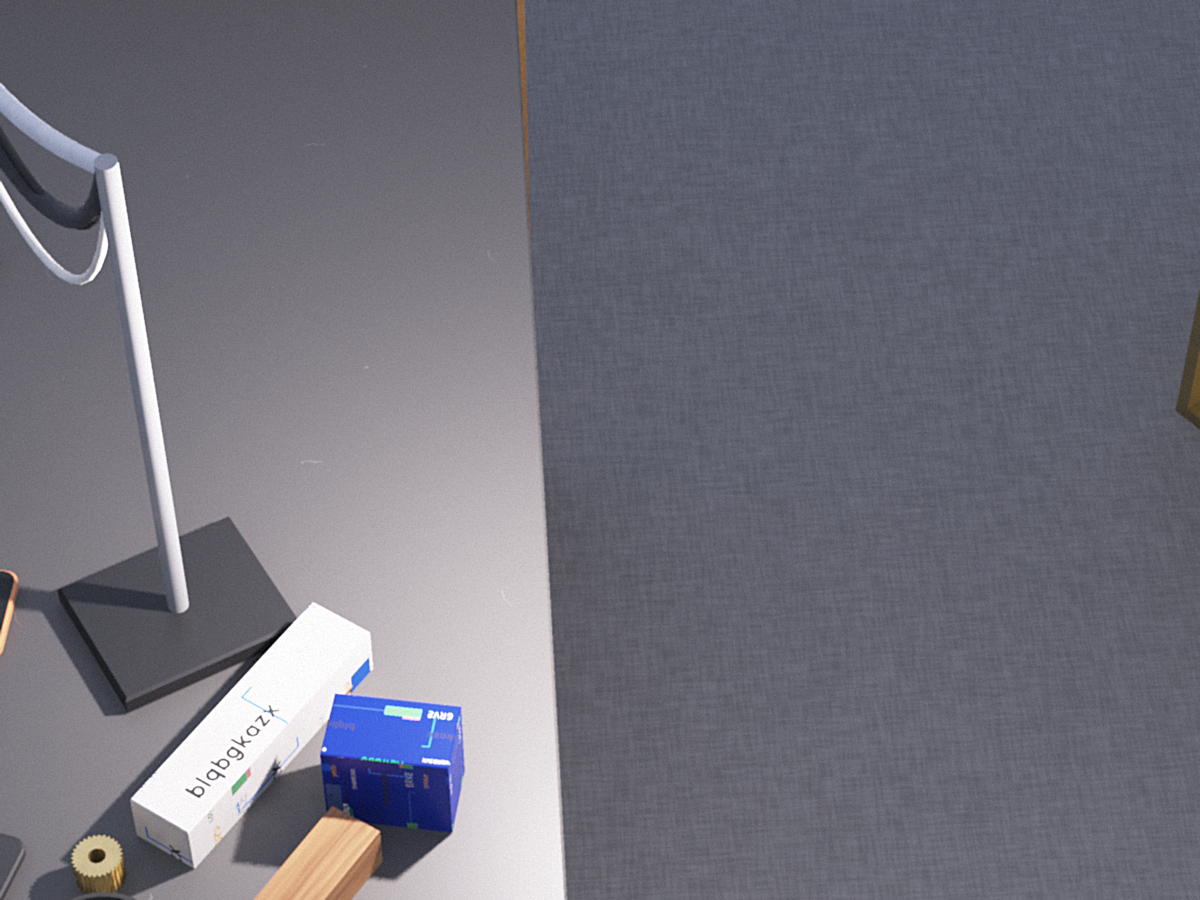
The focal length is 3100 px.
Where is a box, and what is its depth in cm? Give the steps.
Pixel: (251, 735)
Edges: (153, 844), (350, 623)
Size in pixels = √((350 − 153)² + (844 − 623)²) = 296 px
Real size ≈ 19.2 cm
Distance from the camera = focal length × real size ÷ size in pixels = 3100 × 19.2 ÷ 296 = 201.1 cm
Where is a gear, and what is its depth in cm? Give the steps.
Pixel: (98, 865)
Edges: (74, 869), (123, 860)
Size in pixels = √((123 − 74)² + (869 − 860)²) = 50 px
Real size ≈ 3.0 cm
Distance from the camera = focal length × real size ÷ size in pixels = 3100 × 3.0 ÷ 50 = 186.0 cm
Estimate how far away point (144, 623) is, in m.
2.033
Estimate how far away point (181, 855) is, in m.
1.920
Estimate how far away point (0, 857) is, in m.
1.918
